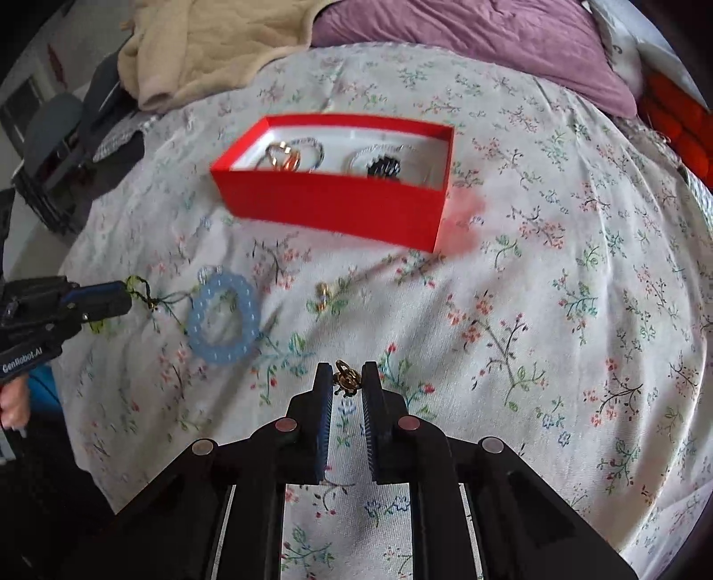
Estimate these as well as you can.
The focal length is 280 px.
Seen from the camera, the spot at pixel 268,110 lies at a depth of 32.4 cm.
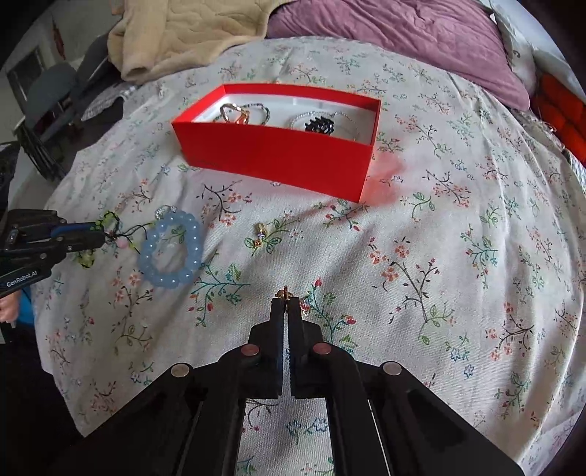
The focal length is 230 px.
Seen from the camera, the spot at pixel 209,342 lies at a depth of 12.8 cm.
